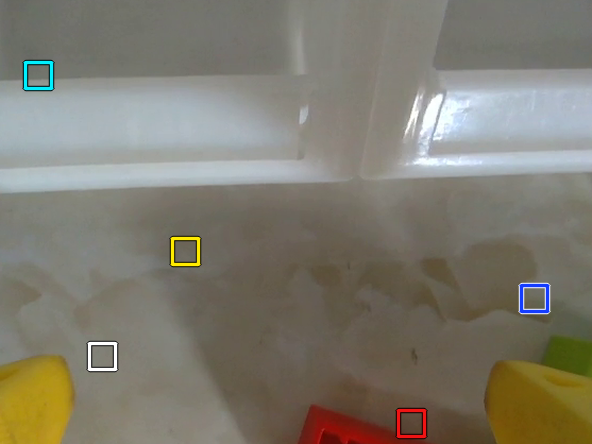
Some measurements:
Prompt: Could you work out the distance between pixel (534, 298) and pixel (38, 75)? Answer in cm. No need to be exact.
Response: 18 centimeters

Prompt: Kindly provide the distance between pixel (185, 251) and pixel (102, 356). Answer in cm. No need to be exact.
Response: 4 centimeters

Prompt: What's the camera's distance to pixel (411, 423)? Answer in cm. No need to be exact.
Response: 13 centimeters

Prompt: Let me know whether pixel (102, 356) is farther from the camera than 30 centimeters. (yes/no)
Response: no

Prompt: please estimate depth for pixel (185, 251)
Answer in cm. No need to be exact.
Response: 13 centimeters

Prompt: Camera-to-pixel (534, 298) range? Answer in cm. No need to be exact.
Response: 14 centimeters

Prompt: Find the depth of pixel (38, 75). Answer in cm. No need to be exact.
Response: 13 centimeters

